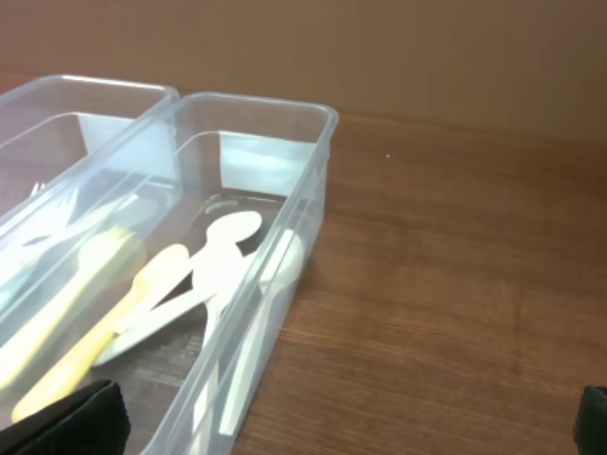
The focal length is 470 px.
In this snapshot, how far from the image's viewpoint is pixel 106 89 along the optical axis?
42.7cm

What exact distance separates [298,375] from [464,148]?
0.365 metres

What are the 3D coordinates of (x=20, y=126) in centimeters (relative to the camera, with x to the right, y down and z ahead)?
(-23.2, -8.3, 40.8)

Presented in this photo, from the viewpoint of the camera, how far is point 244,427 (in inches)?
10.39

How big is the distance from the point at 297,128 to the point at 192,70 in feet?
1.052

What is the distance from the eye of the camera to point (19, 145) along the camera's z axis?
40.8cm

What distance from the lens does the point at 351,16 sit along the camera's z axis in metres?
0.544

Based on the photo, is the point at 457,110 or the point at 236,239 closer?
the point at 236,239

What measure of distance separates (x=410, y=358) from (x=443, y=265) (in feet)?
0.332

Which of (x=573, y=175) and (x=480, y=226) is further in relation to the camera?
(x=573, y=175)

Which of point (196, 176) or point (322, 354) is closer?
point (322, 354)

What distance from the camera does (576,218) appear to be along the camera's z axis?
42.0 centimetres

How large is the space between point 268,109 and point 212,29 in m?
0.276

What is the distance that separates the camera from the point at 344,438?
25.5 centimetres

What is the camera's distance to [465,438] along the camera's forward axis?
25.2cm

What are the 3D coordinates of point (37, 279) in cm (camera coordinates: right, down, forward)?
(-19.5, 3.9, 36.3)

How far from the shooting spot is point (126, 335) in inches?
11.74

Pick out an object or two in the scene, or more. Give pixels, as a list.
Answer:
- spoon container [305, 209]
